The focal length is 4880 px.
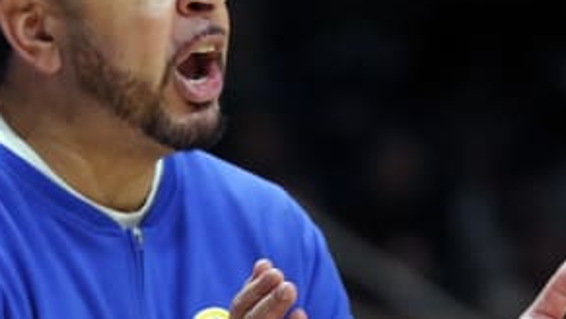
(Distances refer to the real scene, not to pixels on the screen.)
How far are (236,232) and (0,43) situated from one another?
1.83ft

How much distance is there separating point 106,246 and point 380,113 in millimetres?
15204

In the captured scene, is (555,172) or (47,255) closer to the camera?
(47,255)

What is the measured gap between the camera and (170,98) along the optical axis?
638 cm

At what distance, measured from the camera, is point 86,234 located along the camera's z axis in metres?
6.57

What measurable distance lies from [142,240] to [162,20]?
1.44 ft

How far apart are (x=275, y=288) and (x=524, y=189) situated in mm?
15170

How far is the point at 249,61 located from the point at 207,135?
1557cm

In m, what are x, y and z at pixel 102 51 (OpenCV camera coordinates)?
(-0.24, -0.14, 6.40)

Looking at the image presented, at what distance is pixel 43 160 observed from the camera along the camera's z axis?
261 inches

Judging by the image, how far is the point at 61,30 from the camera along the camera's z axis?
6.45 m

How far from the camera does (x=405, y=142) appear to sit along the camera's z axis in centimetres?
2032

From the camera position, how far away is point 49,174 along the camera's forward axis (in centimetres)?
661

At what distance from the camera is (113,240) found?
260 inches

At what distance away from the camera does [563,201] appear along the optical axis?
21176 mm

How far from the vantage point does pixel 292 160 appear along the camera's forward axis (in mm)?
20094

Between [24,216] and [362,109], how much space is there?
1478cm

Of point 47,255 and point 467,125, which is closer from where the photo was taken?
point 47,255

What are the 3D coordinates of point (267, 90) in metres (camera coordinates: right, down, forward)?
(-0.07, -0.31, 21.69)

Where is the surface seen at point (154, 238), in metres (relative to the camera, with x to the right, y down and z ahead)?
(-0.18, 0.11, 6.72)

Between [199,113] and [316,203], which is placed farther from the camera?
[316,203]
